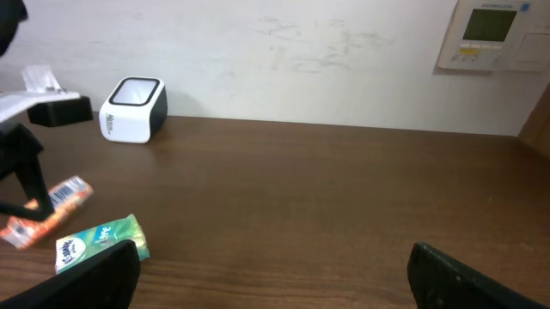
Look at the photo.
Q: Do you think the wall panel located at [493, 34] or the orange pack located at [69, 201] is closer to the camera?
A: The orange pack, I think.
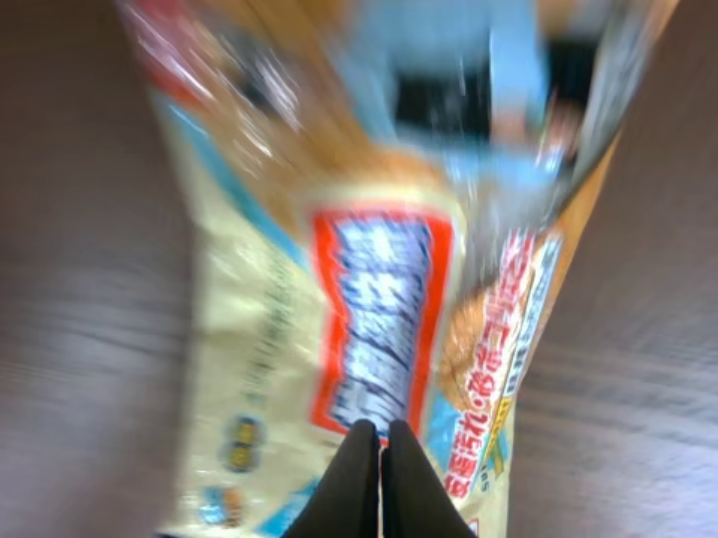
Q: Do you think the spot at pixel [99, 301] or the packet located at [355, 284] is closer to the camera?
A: The packet located at [355, 284], I think.
